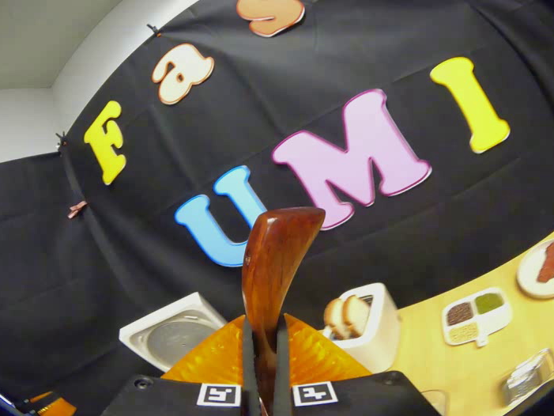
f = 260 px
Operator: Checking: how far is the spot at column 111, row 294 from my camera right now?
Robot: 36.8 inches
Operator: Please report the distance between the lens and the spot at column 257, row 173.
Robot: 28.9 inches
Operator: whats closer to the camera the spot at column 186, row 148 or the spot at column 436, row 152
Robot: the spot at column 436, row 152
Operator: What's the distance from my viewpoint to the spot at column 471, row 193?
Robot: 21.9 inches
